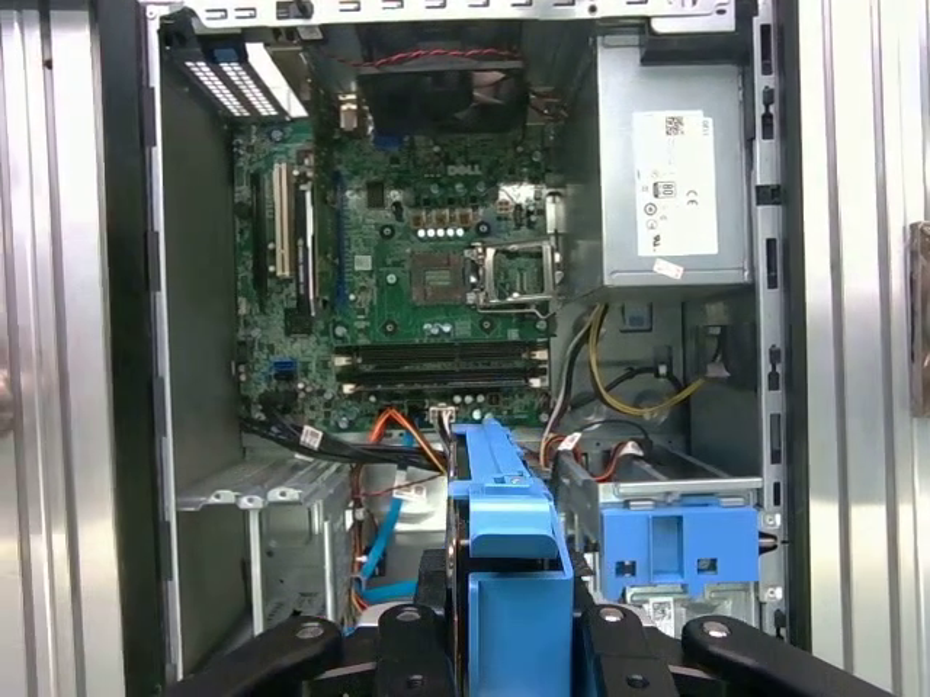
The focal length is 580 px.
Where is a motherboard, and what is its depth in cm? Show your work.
Location: (398, 257)
Edge pixels: (236, 277), (556, 270)
Apparent span = √((556 - 236)² + (277 - 270)²) = 320 px
Real span ≈ 24.7 cm
Depth = focal length · real span / apparent span = 580 · 24.7 / 320 = 44.8 cm
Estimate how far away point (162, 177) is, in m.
0.300
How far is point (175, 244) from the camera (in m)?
0.321
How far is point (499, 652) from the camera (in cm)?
11.7
